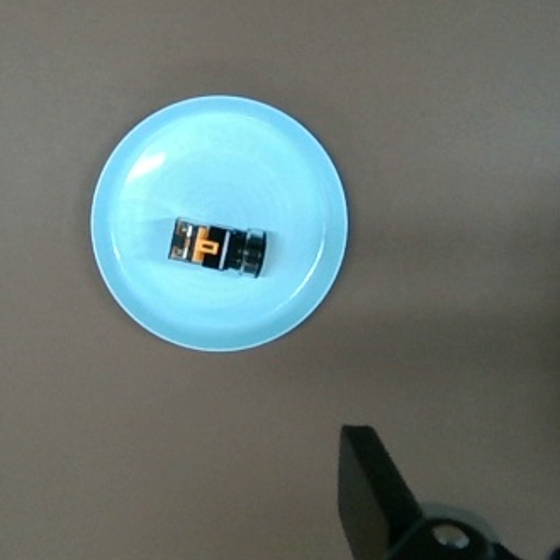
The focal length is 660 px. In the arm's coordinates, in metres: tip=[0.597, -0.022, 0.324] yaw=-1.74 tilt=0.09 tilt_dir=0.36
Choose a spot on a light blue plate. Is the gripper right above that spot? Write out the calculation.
Light blue plate: at (218, 162)
Where the gripper would land: (195, 291)
Gap right in the picture ≈ 0.018 m
Gap up in the picture ≈ 0.096 m
Picture right, in the arm's axes = (cos(yaw), sin(yaw)) = (cos(-1.74), sin(-1.74)) = (-0.168, -0.986)
Picture up, in the arm's axes = (-sin(yaw), cos(yaw)) = (0.986, -0.168)
Move = gap right · picture right + gap up · picture up = 0.018 · (-0.168, -0.986) + 0.096 · (0.986, -0.168) = (0.092, -0.034) m
Goal = tip + move = (0.597, -0.022) + (0.092, -0.034) = (0.689, -0.056) m
Distance to move = √(0.092² + (-0.034)²) = 0.098 m
Lined up (within 0.02 m)? 0.098 ≥ 0.02, so no
